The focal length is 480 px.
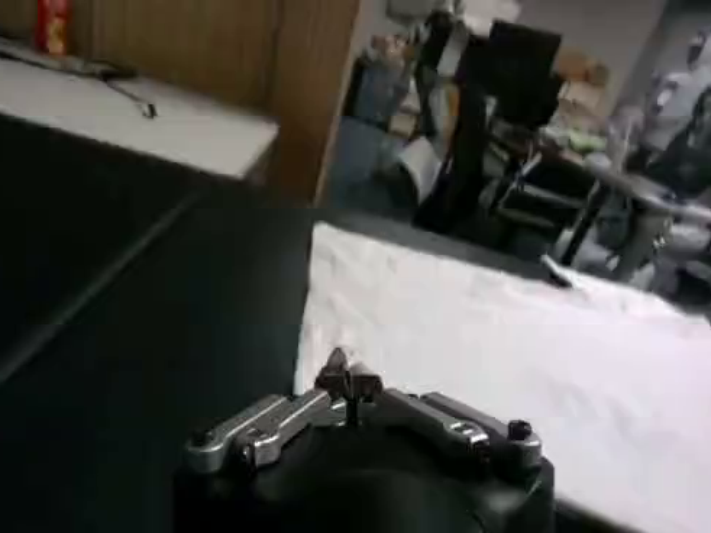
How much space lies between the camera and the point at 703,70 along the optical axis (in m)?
2.699

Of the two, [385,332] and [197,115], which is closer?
[385,332]

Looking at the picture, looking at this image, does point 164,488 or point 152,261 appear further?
point 152,261

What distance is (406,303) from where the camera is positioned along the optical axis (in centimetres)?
51.4

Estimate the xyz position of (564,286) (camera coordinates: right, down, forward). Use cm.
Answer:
(28.9, 2.7, 68.4)

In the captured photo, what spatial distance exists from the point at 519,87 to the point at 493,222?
3.067 feet

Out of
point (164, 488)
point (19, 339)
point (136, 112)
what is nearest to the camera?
point (164, 488)

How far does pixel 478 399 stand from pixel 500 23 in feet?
7.406

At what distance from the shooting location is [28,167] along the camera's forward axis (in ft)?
1.773

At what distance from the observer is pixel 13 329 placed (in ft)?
1.031

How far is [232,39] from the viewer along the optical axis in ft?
4.400

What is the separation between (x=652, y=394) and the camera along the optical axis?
481mm

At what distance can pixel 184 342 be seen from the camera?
359 mm

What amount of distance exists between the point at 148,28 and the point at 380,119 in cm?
516.3

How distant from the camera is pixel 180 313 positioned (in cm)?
38.9

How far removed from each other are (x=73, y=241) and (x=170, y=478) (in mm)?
277

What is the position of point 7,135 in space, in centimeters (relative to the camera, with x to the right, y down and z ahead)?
(-46.5, -17.5, 60.5)

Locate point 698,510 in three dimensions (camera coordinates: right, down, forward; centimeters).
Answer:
(24.6, 17.5, 35.9)

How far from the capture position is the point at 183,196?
1.951 ft

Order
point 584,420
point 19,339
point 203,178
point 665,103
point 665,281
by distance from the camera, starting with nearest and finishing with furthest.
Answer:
point 19,339 < point 584,420 < point 203,178 < point 665,103 < point 665,281

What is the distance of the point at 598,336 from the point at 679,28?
7050mm

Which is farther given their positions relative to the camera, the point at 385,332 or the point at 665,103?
the point at 665,103

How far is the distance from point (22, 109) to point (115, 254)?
509 millimetres
